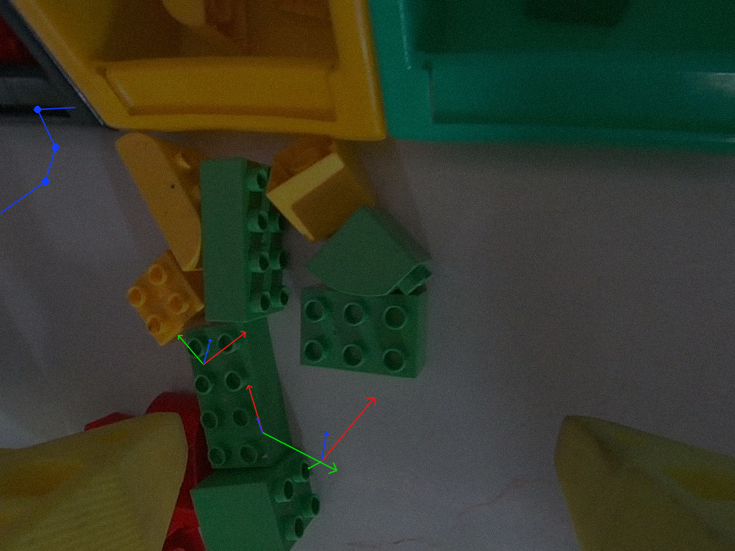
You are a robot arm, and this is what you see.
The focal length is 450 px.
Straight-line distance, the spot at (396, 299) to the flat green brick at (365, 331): two centimetres.
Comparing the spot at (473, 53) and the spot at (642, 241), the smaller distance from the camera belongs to the spot at (473, 53).
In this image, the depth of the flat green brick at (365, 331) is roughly seventeen centimetres.
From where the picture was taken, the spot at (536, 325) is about seventeen centimetres away.
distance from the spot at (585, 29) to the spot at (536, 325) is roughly eleven centimetres
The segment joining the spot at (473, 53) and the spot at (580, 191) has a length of seven centimetres.
